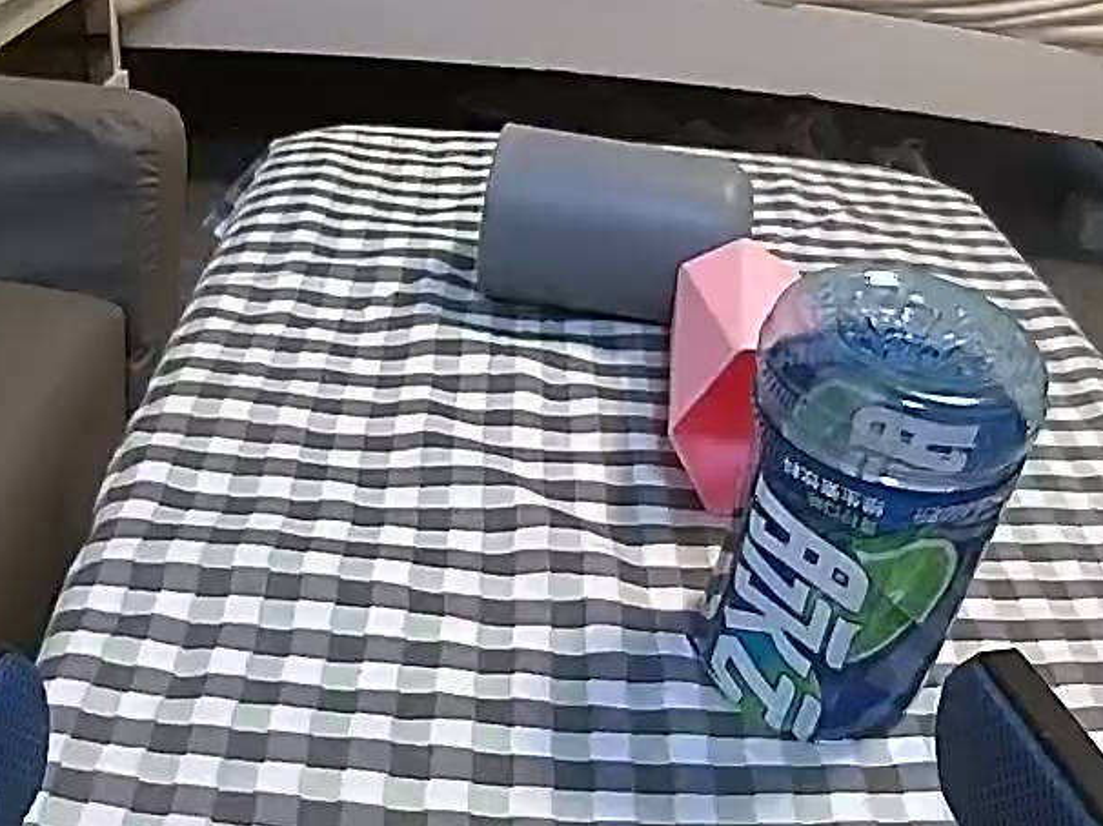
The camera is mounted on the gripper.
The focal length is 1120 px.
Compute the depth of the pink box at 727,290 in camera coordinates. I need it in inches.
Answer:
14.8 inches
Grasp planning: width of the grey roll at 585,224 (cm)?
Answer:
9.1 centimetres
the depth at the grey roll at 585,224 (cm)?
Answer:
42.6 centimetres
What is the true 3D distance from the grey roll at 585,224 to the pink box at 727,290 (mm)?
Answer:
72 millimetres
